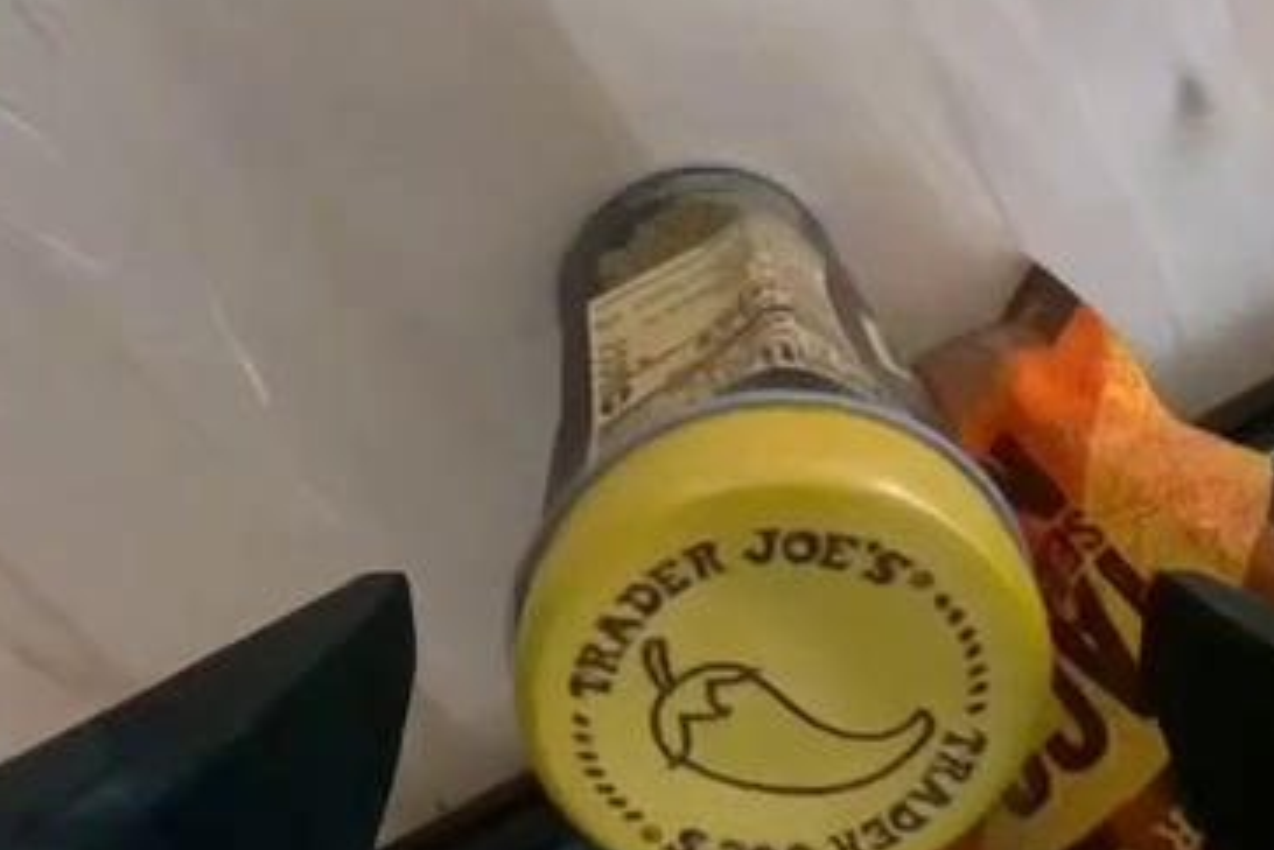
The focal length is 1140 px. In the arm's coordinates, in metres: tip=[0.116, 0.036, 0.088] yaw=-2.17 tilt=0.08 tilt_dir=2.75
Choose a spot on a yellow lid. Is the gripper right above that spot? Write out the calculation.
Yellow lid: pixel (778, 662)
Going straight down, the gripper lands at: (791, 625)
Offset right in the image ≈ -0.002 m
Offset up in the image ≈ 0.001 m
Image right, in the arm's axes = (cos(yaw), sin(yaw)) = (cos(-2.17), sin(-2.17)) = (-0.564, -0.826)
Image up, in the arm's axes = (-sin(yaw), cos(yaw)) = (0.826, -0.564)
Move = offset right · image right + offset up · image up = -0.002 · (-0.564, -0.826) + 0.001 · (0.826, -0.564) = (0.002, 0.001) m
New position = tip + move = (0.116, 0.036) + (0.002, 0.001) = (0.118, 0.037) m
Distance to move = √(0.002² + 0.001²) = 0.002 m
Lined up (within 0.02 m)? 0.002 < 0.02, so yes
